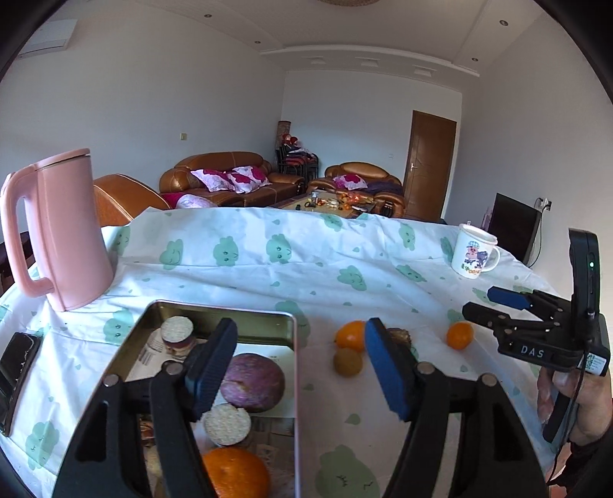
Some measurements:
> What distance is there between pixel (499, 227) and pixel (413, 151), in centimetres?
I get 274.7 cm.
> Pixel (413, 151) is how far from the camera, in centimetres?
About 358.9 cm from the camera.
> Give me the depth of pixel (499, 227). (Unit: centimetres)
Roughly 147.6 cm from the viewpoint.
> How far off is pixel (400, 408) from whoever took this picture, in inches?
Roughly 2.5 in from the viewpoint.
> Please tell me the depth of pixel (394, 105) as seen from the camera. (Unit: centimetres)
It's about 334.2 cm away.
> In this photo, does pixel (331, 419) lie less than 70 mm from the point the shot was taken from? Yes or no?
no
